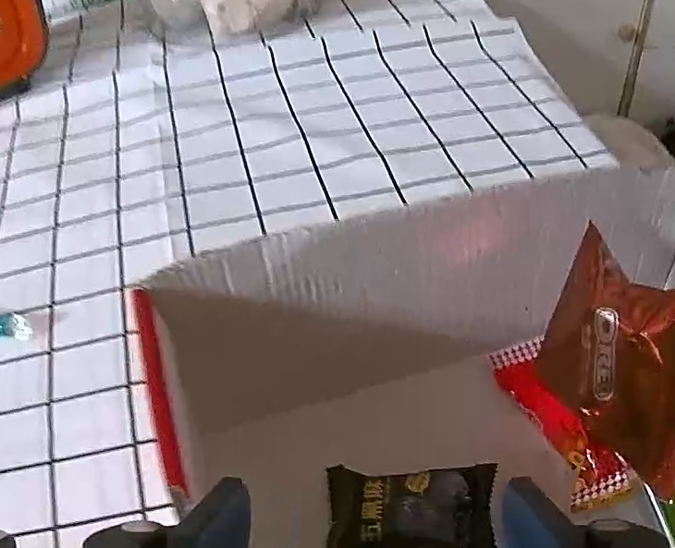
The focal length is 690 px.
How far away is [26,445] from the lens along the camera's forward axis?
33.5 cm

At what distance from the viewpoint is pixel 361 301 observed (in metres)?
0.308

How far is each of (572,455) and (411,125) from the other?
0.298m

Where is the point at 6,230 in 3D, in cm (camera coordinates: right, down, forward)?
(-23.8, -3.5, 45.9)

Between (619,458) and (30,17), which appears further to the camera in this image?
(30,17)

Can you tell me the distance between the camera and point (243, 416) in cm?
33.3

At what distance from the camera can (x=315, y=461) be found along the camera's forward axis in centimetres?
32.2

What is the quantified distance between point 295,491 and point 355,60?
405 mm

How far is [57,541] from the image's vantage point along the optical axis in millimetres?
297

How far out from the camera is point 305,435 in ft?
1.088

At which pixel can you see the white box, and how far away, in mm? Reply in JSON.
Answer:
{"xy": [292, 301], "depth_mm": 296}

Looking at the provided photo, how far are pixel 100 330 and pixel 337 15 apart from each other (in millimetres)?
417

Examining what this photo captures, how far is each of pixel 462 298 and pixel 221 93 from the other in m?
0.328

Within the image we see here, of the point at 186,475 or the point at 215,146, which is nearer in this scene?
the point at 186,475

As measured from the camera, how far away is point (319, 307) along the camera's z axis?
0.994 ft

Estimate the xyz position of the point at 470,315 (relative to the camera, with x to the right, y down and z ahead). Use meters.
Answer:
(0.065, 0.020, 0.335)

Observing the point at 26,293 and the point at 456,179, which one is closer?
the point at 26,293

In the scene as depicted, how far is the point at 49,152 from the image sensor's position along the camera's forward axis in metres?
0.523
